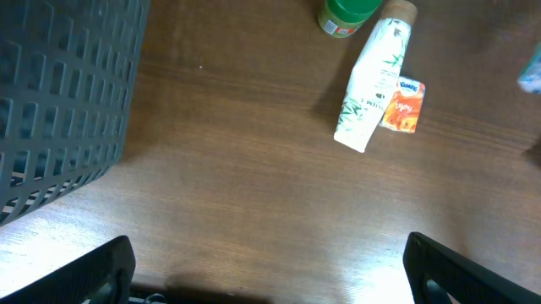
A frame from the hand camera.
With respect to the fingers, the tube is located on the right.
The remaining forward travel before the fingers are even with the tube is 31.9 centimetres.
